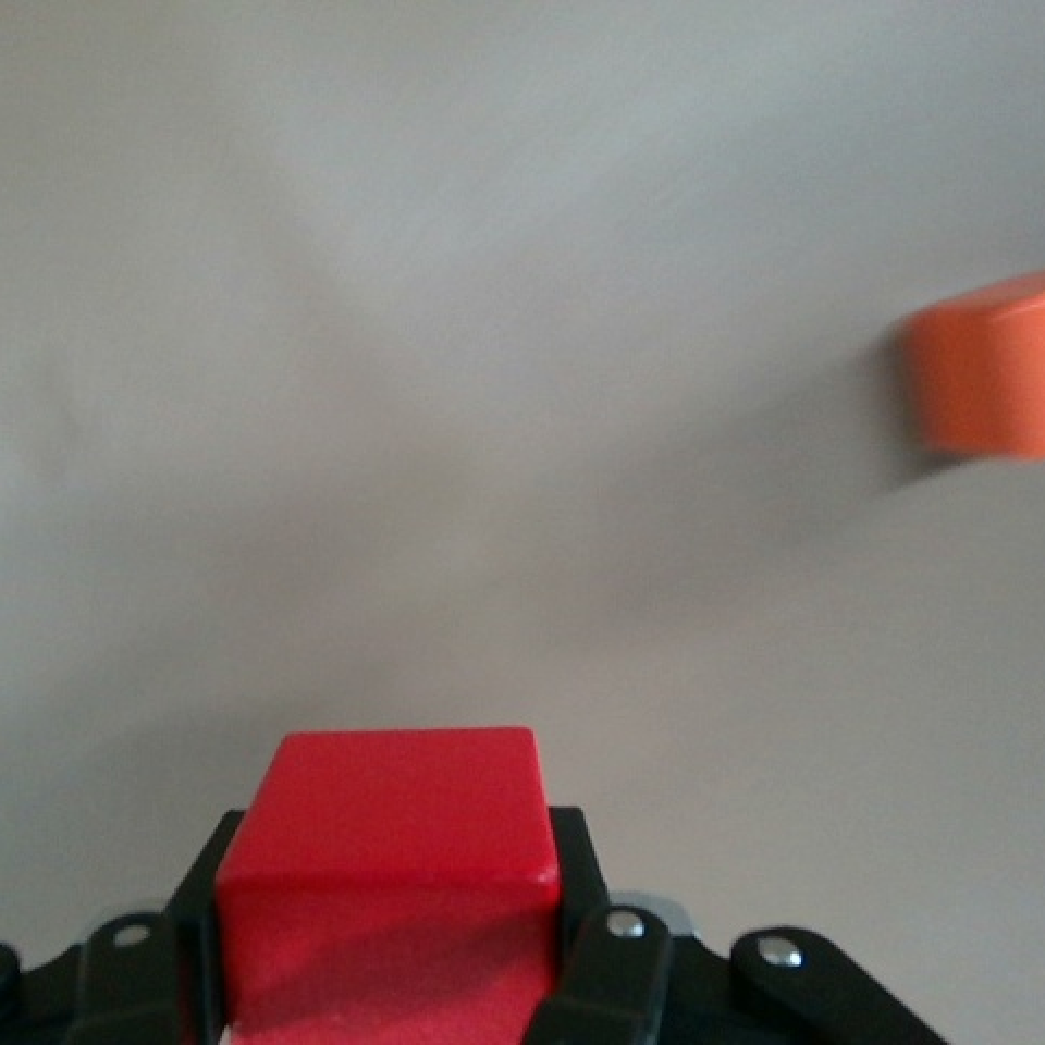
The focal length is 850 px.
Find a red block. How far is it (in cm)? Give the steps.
Pixel: (386, 887)
Endpoints: (216, 886), (558, 886)
Apparent size = 558 - 216 = 342 px
Physical size: about 4.9 cm
Depth = focal length * physical size / apparent size = 850 * 4.9 / 342 = 12.2 cm
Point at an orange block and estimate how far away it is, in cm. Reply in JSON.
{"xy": [1028, 364], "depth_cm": 24.9}
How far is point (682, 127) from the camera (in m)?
0.264
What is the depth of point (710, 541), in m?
0.294
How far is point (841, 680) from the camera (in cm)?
31.1
